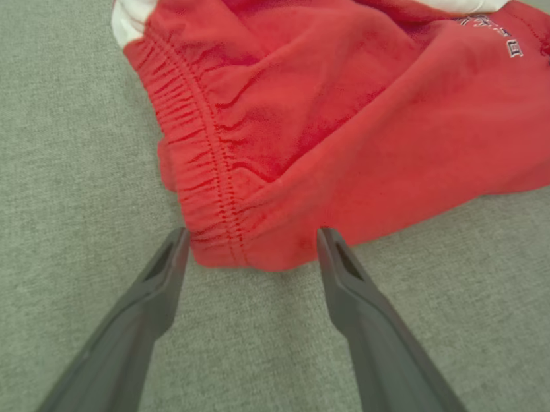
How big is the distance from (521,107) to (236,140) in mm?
146

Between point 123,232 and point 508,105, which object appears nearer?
point 123,232

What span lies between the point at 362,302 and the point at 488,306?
0.089 m

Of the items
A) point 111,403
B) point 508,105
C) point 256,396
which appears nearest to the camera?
point 111,403

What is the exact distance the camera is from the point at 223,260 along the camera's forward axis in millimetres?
108

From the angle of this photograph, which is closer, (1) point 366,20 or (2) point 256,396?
(2) point 256,396

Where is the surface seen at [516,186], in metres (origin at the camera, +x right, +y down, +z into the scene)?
(0.113, -0.009, 0.157)

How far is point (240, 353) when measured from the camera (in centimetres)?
10.7

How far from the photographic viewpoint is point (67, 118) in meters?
0.133

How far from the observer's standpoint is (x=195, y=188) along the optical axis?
0.104 meters

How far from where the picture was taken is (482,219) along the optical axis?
0.149 m

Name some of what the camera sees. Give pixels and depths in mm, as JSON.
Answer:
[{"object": "waistband", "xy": [197, 147], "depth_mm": 105}]

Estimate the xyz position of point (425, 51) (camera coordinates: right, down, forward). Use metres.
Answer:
(0.068, -0.070, 0.150)

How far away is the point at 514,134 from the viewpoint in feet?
0.502

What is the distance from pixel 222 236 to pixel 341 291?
0.042 meters

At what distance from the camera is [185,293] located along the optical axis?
111 mm

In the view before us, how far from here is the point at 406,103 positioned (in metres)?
0.135

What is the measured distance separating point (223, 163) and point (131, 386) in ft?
0.217
